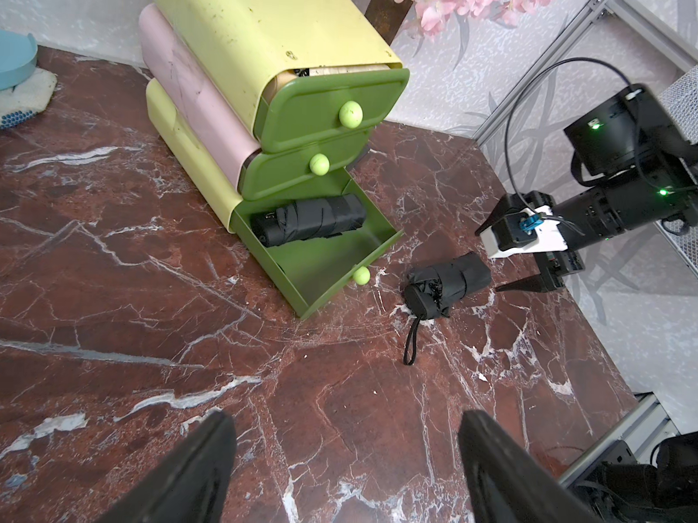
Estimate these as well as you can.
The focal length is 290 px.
The approach depth from the fingertips to the bottom drawer @ <309, 267> is about 0.301 metres.
Lining my fingers up with the bottom drawer @ <309, 267> takes a sideways move of 0.052 metres to the left.
